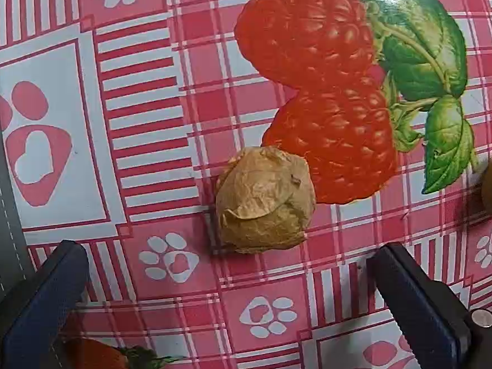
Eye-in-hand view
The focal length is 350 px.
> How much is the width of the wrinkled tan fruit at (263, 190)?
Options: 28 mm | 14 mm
28 mm
